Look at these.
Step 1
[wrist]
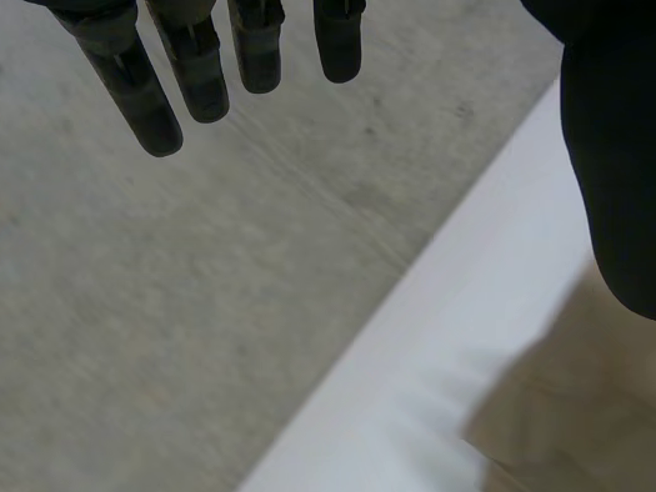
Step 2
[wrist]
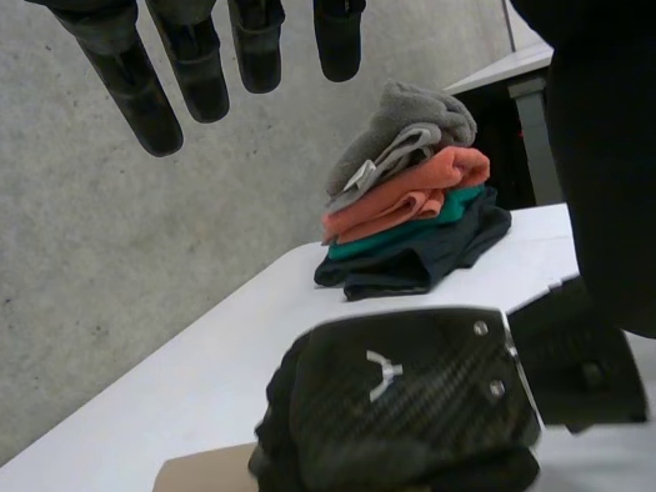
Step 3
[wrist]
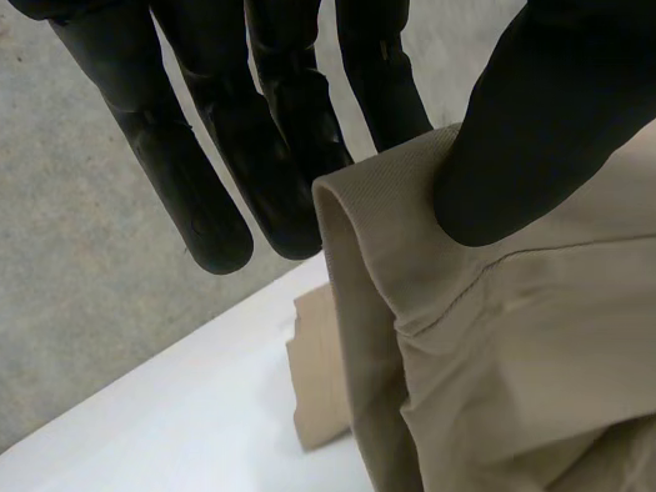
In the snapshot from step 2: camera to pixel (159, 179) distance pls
31.7 inches.
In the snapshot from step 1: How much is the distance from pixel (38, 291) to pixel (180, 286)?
5.7 inches.
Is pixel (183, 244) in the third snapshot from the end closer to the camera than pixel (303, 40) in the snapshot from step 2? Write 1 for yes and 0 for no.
1
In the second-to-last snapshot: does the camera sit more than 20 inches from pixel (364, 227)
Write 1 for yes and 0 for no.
1
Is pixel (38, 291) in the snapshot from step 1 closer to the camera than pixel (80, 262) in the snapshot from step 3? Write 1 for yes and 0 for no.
1
